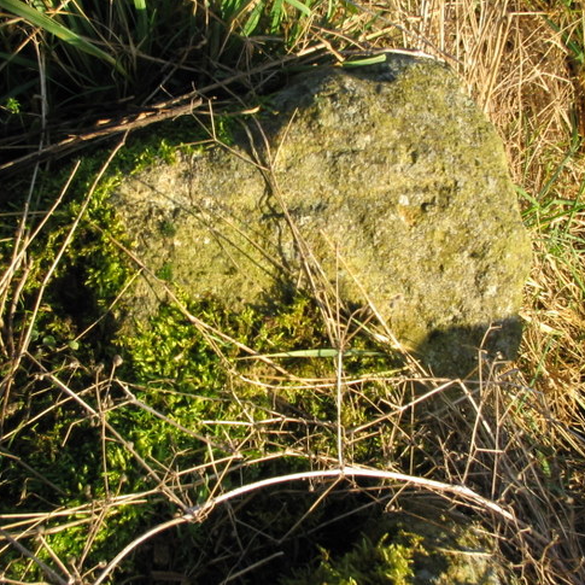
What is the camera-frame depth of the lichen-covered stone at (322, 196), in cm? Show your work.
Edges: (118, 214), (521, 214)
Real size across the view: about 22.9 cm
Apparent size = 521 - 118 = 403 px
Focal length: about 900 px
Depth = focal length * real size / apparent size = 900 * 22.9 / 403 = 51.1 cm
